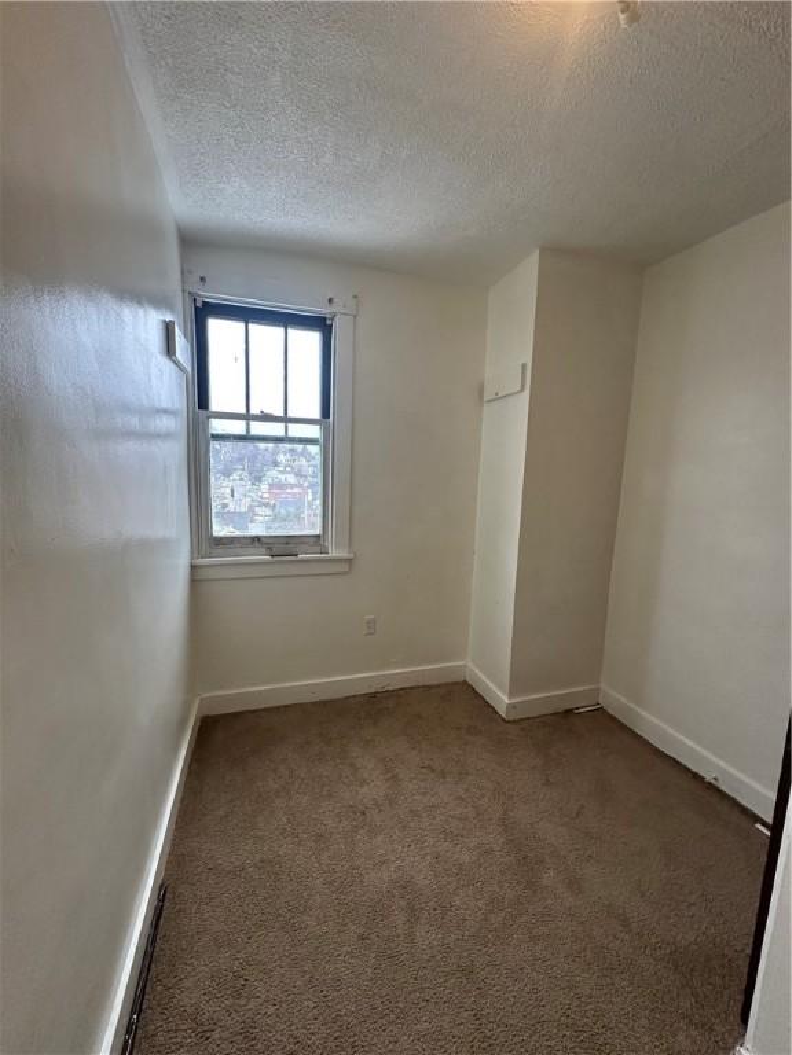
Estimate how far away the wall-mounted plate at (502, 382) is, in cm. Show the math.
Opposite edges: (483, 388), (527, 375)
Actual size ~ 25.2 cm
Size in pixels = sqrt((527 - 483)**2 + (388 - 375)**2) = 46 px
Focal length ~ 430 px
Distance = focal length * actual size / size in pixels = 430 * 25.2 / 46 = 235.6 cm
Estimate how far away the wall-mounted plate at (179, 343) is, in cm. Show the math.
Opposite edges: (175, 321), (181, 370)
Actual size ~ 19.4 cm
Size in pixels = sqrt((181 - 175)**2 + (370 - 321)**2) = 49 px
Distance = focal length * actual size / size in pixels = 430 * 19.4 / 49 = 170.2 cm
